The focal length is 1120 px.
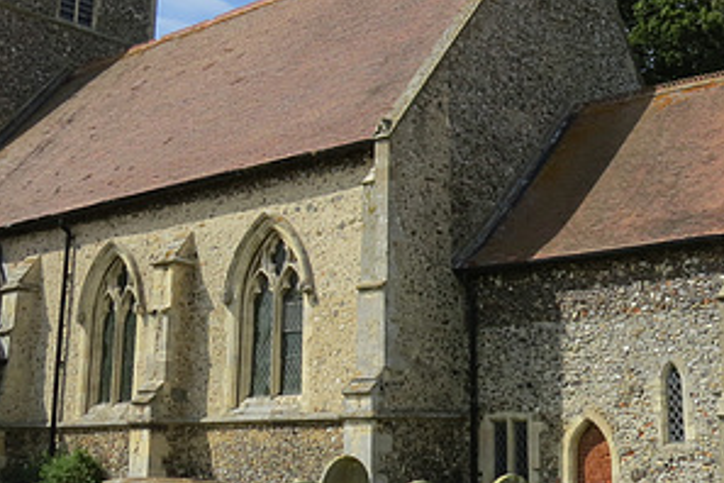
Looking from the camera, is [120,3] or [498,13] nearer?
[498,13]

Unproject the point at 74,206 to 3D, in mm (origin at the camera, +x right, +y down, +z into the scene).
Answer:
(-5309, -683, 21573)

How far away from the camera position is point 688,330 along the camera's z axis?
47.8 ft

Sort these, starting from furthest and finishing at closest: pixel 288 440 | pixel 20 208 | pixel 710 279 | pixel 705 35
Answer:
pixel 705 35, pixel 20 208, pixel 288 440, pixel 710 279

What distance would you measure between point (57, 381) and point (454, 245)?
28.4 feet

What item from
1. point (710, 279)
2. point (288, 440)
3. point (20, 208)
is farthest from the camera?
point (20, 208)

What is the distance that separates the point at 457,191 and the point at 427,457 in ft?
13.3

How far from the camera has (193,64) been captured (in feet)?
83.3

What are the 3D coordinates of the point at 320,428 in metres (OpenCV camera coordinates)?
(-0.57, 2.68, 16.63)

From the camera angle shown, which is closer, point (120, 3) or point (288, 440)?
point (288, 440)

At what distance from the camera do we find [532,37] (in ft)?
63.5

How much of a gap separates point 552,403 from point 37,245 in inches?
452

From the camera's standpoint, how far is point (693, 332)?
14493 millimetres

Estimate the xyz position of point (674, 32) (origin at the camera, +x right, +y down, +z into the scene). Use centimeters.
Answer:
(807, -539, 2823)

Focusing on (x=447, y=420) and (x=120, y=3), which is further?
(x=120, y=3)

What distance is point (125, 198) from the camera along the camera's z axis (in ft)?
66.3

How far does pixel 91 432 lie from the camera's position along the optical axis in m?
20.5

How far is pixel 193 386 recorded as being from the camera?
62.0 feet

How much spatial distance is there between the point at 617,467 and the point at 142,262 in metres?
9.30

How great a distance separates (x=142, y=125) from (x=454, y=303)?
9.38 m

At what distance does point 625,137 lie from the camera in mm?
18215

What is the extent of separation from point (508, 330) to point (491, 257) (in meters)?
1.12

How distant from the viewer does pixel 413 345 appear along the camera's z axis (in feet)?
53.4
